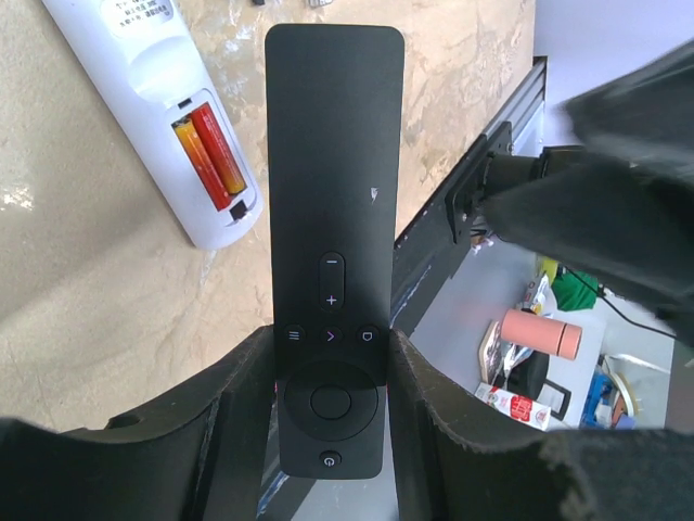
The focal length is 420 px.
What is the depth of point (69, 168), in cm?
16.3
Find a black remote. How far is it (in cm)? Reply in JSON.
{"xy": [333, 75], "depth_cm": 11.4}
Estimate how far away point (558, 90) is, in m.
0.700
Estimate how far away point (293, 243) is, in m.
0.128
